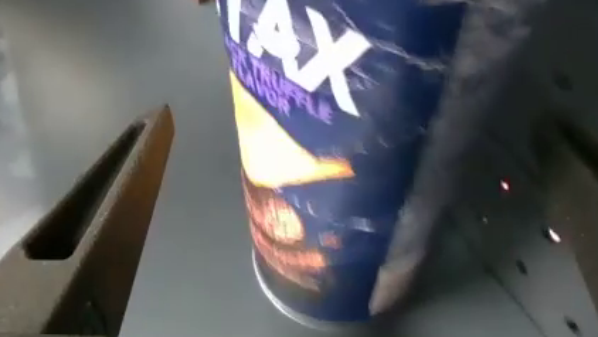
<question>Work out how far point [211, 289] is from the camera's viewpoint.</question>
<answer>That's 0.207 metres.</answer>
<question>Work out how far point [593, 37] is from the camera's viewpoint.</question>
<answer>That's 0.117 metres.</answer>
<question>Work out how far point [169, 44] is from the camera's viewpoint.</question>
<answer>That's 0.306 metres.</answer>
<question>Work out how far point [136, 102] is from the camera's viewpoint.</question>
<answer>That's 0.276 metres.</answer>
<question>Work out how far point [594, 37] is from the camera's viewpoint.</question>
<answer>That's 0.117 metres.</answer>
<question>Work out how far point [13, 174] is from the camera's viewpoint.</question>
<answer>That's 0.240 metres.</answer>
